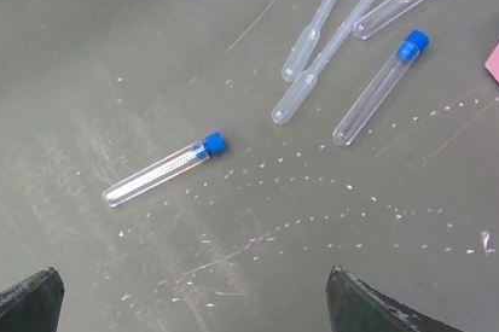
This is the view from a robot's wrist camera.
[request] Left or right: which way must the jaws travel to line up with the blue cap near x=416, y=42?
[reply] Right
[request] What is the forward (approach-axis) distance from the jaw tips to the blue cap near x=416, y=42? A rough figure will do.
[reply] 7 in
